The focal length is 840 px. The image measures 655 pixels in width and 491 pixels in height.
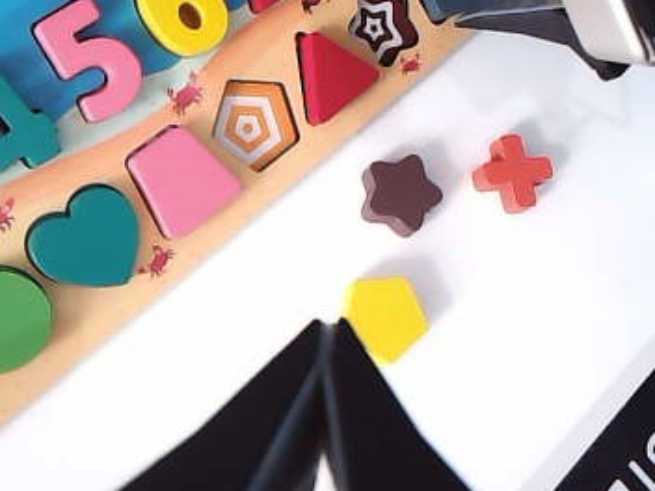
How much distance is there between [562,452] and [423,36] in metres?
0.188

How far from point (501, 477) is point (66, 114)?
8.21 inches

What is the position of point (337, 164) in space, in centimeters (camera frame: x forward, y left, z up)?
(32.1, -0.4, 3.1)

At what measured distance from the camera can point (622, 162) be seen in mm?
373

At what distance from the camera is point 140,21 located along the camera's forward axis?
0.926 feet

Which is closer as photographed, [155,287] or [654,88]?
[155,287]

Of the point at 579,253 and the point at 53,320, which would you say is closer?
the point at 53,320

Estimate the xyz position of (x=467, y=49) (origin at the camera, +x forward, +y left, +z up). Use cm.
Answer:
(35.3, -6.0, 8.3)

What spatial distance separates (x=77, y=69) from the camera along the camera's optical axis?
268 millimetres

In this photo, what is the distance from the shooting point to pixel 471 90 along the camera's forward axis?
13.81 inches

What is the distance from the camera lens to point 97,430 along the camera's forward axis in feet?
0.905

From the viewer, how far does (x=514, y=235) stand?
347 mm

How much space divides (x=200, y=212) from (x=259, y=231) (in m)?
0.027

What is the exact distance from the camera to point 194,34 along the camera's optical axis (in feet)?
0.932

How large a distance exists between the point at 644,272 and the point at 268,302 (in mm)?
174

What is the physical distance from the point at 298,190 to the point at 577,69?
0.492 ft

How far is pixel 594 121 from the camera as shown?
372mm

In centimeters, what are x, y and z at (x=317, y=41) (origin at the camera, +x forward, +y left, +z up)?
(30.5, 0.4, 7.4)

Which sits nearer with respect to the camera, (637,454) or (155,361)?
(155,361)

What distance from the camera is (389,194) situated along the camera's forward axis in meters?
0.315

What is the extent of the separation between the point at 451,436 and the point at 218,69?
0.162m
